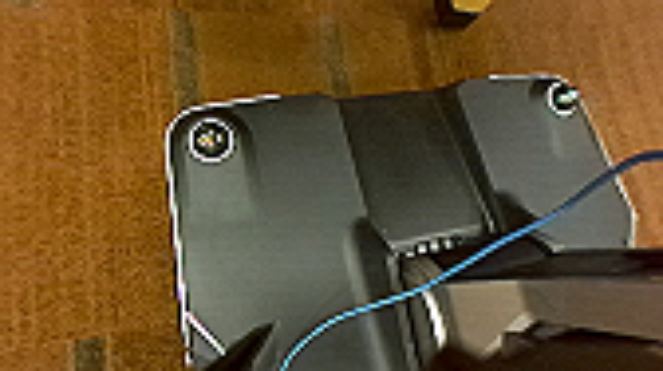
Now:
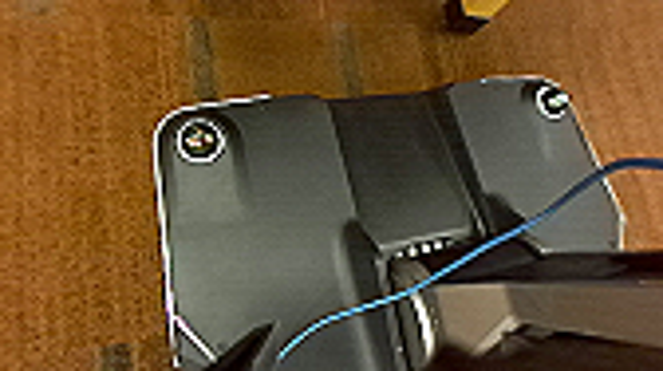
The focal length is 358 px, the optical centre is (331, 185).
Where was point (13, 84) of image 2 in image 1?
out of view
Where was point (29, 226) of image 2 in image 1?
[4, 218]
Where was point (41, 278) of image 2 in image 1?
[14, 270]
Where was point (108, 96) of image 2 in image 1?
[88, 89]
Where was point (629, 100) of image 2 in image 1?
[629, 98]
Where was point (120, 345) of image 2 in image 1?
[93, 340]
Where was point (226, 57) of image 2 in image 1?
[209, 50]
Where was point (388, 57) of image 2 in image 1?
[376, 52]
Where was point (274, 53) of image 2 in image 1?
[258, 47]
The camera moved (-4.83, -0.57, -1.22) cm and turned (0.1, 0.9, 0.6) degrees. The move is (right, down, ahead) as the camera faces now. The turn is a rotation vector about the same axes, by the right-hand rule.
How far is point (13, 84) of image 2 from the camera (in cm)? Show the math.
Same point in image 1: out of view, so can't triangulate
Estimated depth ~ 64.4 cm
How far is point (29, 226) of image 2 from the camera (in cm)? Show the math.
Same point in image 1: (4, 218)
Lens distortion: small
With the camera's turn undone = (4, 218) rotated by (-0.1, -0.9, -0.6) degrees = (-6, 223)
Disparity in x = -6 - 29 = -35 px
Pixels from centre = -6 - 331 = -337 px
Depth = (focal length * move right - pixels from centre * move ahead) / disparity = (358 * (-4.83) - (-337) * (-1.22)) / (-35) = (-1729.14 - 411.14) / (-35) = -2140.28 / (-35) = 61.2 cm
